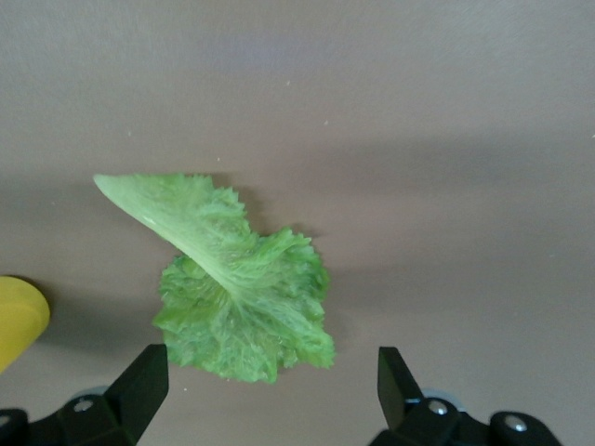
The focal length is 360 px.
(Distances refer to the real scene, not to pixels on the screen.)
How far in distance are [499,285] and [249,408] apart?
0.661 ft

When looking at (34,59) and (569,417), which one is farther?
(569,417)

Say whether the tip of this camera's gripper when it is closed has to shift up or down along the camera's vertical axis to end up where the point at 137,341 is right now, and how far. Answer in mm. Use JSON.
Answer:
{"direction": "down", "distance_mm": 20}

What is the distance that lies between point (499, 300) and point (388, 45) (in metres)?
0.184

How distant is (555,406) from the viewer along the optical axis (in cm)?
28.8

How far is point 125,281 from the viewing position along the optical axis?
0.746ft

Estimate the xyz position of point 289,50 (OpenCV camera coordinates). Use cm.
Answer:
(-0.5, -9.1, 18.7)

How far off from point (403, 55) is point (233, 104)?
9.5cm

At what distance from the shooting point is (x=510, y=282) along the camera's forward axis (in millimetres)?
244

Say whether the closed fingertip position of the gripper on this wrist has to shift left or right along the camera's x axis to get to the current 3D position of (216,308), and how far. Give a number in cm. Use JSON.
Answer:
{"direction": "left", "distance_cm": 4.0}

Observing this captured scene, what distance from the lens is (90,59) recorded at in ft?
0.601

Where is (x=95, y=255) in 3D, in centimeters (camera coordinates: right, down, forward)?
(-12.6, 1.9, 22.0)

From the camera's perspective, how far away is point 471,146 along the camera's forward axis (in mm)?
210

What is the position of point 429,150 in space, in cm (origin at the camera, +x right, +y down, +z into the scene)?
(7.6, -4.3, 21.0)

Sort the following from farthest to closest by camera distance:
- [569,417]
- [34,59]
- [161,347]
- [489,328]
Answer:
1. [569,417]
2. [489,328]
3. [34,59]
4. [161,347]

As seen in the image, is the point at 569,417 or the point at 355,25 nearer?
the point at 355,25

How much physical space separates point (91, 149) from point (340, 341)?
0.651 ft

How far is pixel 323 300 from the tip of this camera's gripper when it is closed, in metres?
0.081

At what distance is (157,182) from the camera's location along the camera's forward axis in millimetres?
181

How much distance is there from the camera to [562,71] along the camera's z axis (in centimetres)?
19.9

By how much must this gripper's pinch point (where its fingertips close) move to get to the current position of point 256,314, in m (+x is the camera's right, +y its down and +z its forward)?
(-0.016, -0.005, 0.056)

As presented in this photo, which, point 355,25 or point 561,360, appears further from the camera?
point 561,360

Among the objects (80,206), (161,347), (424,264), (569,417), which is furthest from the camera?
(569,417)

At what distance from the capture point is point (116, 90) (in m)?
0.189

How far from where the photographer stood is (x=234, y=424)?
27.4cm

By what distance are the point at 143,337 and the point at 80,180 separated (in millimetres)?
111

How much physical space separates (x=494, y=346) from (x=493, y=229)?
0.094 m
